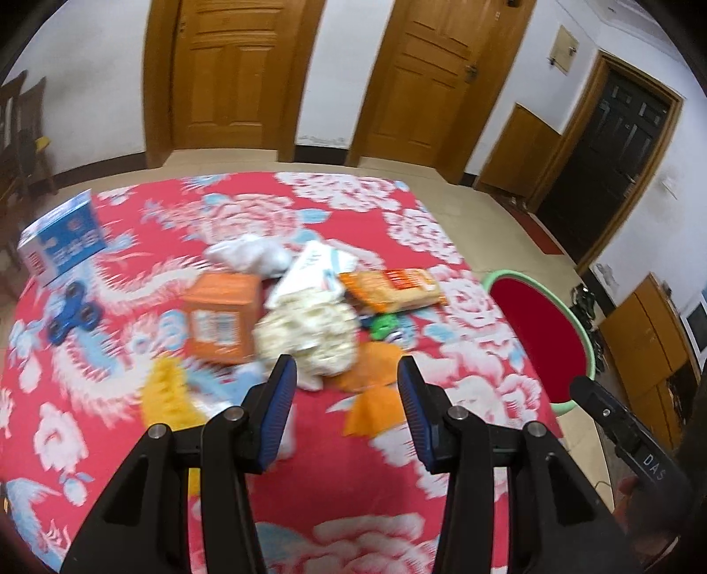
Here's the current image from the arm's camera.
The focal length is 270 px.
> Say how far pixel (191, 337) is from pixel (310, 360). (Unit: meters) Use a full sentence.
The segment joining pixel (191, 337) and pixel (310, 360) has a length of 0.077 m.
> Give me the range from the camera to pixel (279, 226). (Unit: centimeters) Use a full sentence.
Looking through the camera, pixel (279, 226) is about 29.1 cm away.
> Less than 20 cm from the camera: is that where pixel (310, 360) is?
yes
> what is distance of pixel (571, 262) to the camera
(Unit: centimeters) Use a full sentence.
The camera sees pixel (571, 262) at a depth of 183.4 cm.
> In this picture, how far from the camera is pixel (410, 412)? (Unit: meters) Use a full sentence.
In camera coordinates, pixel (410, 412) has a depth of 0.096 m.
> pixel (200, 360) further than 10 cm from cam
yes
